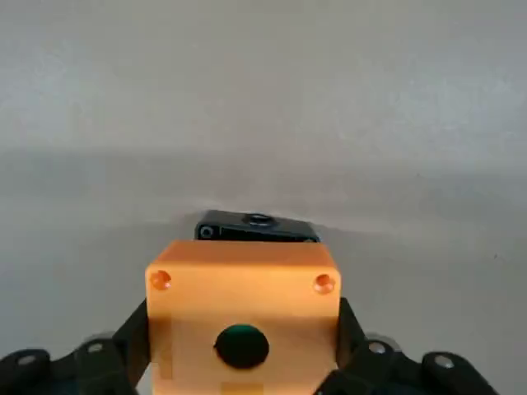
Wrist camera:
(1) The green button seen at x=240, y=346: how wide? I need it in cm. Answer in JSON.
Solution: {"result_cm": 2.1}
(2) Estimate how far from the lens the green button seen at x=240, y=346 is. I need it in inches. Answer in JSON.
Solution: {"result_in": 5.1}
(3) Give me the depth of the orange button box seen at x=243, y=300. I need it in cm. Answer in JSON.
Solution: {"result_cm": 12.5}
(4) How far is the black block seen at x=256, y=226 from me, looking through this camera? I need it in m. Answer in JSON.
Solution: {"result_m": 0.184}
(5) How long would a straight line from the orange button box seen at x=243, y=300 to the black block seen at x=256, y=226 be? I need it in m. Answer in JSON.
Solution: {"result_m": 0.064}
